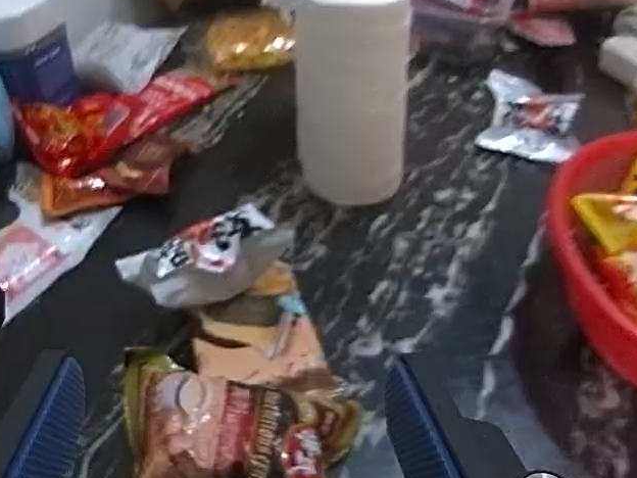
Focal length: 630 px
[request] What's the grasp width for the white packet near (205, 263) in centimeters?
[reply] Around 3.8cm across.
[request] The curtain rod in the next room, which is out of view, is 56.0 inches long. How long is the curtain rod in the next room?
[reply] The curtain rod is 56.0 inches long.
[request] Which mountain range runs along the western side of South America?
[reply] The Andes
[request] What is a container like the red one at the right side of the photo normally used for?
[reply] It is normally used for holding and carrying things, such as snacks.
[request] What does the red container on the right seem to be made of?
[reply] It seems to be made of plastic.
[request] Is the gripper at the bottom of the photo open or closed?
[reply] It is open.
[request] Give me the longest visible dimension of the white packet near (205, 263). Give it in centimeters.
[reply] I'd guess 6.9cm.
